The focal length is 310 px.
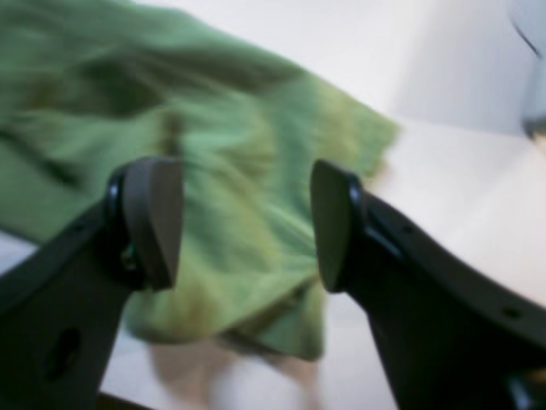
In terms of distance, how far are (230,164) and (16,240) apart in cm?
13.1

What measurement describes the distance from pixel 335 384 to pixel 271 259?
0.115 metres

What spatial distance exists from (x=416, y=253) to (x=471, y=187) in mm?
299

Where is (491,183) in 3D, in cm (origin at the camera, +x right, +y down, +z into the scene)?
(22.0, -2.2, 33.4)

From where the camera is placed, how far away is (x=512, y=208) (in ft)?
1.135

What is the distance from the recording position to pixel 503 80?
1.167 ft

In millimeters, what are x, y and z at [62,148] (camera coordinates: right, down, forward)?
(-122, -32, 170)

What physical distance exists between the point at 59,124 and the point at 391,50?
0.890 feet

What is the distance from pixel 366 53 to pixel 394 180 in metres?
0.111

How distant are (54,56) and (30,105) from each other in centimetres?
3.2

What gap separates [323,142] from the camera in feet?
0.769

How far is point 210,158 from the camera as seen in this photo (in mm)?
201

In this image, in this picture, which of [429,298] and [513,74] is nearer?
[429,298]

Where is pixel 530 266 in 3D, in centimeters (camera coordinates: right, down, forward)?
(27.2, 6.6, 35.3)

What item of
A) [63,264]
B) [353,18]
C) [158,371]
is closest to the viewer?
[63,264]

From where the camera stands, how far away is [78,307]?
6.7cm

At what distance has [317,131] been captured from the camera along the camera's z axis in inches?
9.13

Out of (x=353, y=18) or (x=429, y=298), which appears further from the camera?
(x=353, y=18)

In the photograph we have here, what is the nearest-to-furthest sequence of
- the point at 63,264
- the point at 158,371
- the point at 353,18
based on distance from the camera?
the point at 63,264
the point at 158,371
the point at 353,18

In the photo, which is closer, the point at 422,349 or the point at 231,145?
the point at 422,349

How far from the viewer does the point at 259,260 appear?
20.8cm

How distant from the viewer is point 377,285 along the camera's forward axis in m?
0.081

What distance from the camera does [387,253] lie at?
0.251 feet
